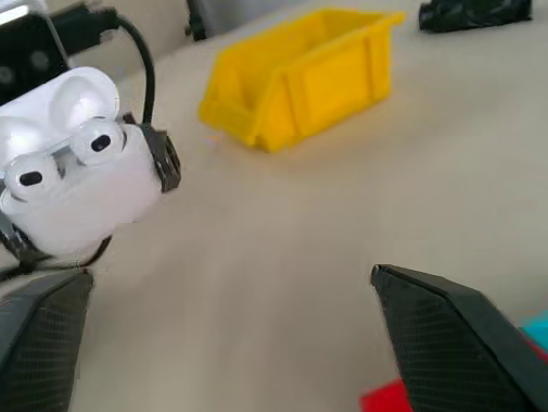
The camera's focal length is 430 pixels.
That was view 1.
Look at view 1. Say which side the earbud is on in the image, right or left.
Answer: Left.
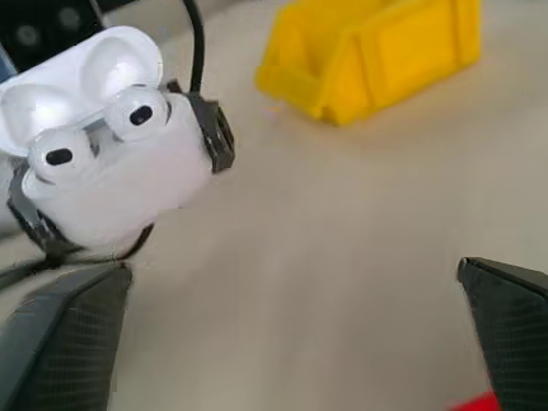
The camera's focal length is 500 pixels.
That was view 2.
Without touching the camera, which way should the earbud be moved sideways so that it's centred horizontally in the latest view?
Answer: Right.
